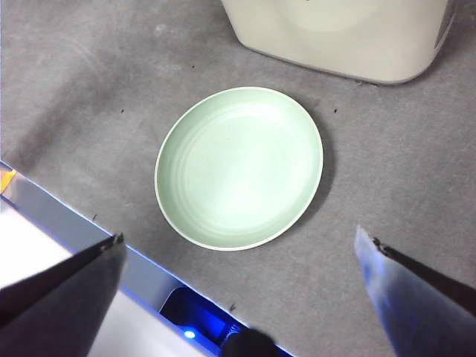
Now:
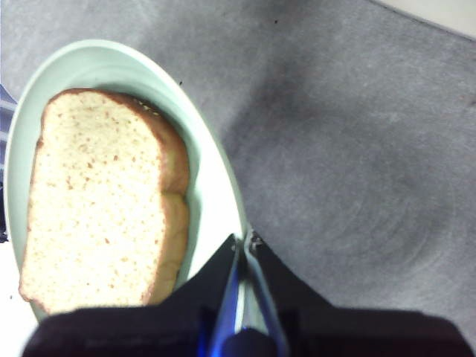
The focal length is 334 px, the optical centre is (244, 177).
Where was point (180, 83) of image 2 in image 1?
[122, 111]
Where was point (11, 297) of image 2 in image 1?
out of view
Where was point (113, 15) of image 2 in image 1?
[65, 68]
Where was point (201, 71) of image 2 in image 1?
[138, 101]
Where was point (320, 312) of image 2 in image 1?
on the gripper
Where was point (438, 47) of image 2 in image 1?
[294, 74]
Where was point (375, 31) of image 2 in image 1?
[256, 68]
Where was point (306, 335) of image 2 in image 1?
on the gripper
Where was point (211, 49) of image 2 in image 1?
[146, 86]
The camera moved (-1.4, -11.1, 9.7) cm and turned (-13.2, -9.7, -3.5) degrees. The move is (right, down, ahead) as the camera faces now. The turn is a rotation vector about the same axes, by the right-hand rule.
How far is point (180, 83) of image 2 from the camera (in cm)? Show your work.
In image 1: (122, 111)
Lens distortion: small
Corrected for the turn = (122, 111) rotated by (13.2, 9.7, 3.5) degrees = (183, 25)
Disparity in y = 25 - 83 = -58 px
Pixels from centre = 25 - 177 = -152 px
Depth = (focal length * move down - pixels from centre * move ahead) / disparity = (334 * (-11.1) - (-152) * 9.7) / (-58) = (-3707.4 - (-1474.4)) / (-58) = -2233 / (-58) = 38.5 cm
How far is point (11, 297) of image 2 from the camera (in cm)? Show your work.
In image 1: out of view, so can't triangulate
Depth by eye ≈ 43.4 cm
